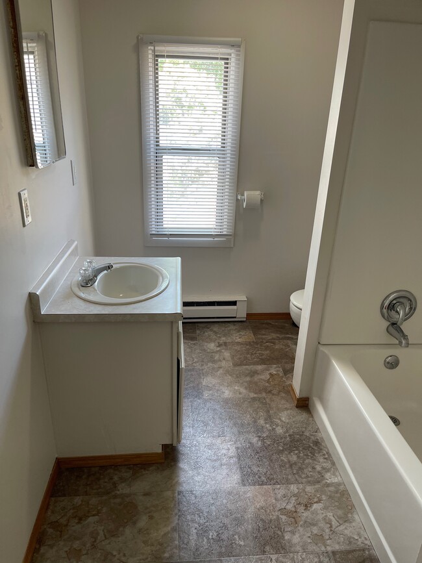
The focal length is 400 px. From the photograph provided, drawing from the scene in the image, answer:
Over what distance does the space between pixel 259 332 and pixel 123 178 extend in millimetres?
1596

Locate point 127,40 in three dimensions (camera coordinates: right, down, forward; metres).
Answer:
(-0.55, -1.59, 2.63)

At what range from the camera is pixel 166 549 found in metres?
1.58

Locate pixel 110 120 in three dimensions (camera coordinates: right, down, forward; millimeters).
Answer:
(-711, -1134, 2803)

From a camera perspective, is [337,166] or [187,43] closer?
[337,166]

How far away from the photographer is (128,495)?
1798 millimetres

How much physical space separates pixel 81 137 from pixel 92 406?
172 cm

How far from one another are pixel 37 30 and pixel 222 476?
2.12 meters

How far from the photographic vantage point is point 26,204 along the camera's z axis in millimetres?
1503

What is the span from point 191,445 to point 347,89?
1865 millimetres

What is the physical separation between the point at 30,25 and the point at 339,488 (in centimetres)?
237

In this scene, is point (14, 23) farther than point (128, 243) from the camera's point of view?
No

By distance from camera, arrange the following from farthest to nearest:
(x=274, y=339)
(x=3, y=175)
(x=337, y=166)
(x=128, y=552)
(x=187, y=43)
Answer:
1. (x=274, y=339)
2. (x=187, y=43)
3. (x=337, y=166)
4. (x=128, y=552)
5. (x=3, y=175)

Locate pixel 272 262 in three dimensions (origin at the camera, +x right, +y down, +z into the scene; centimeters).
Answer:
(51, -16, 329)

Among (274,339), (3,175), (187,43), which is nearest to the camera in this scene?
(3,175)

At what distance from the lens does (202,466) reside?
1.95m

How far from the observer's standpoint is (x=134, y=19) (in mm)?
2596

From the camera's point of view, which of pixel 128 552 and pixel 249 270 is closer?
pixel 128 552

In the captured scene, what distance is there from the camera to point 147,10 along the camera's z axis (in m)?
2.58

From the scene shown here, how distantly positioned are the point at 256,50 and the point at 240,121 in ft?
1.49

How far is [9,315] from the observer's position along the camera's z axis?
1.36 metres

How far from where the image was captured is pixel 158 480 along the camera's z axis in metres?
1.88

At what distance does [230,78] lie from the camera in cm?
276
